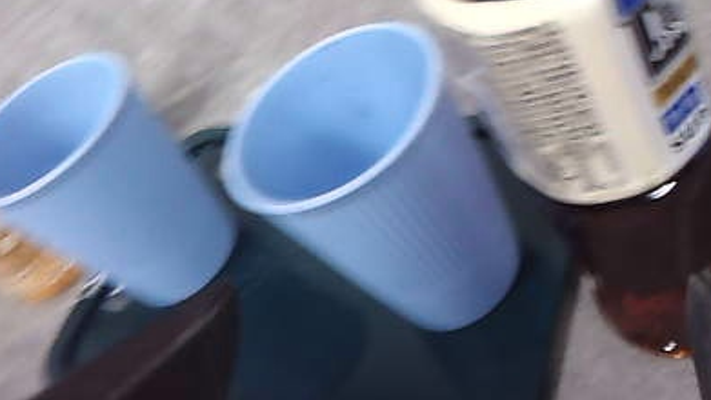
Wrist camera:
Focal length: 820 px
Query: Shifting the gripper to the camera's left: is that moving closer to the blue cup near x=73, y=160? Format: JSON
Result: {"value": "yes"}
Query: If the photo were rotated 180 degrees, would the blue cup be to the right or left of the bottle near x=550, y=0? Format: JSON
Result: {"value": "right"}
Query: Suppose you list the objects from nearest to farthest relative to the camera. Is the blue cup listed later than the bottle near x=550, y=0? Format: JSON
Result: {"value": "yes"}
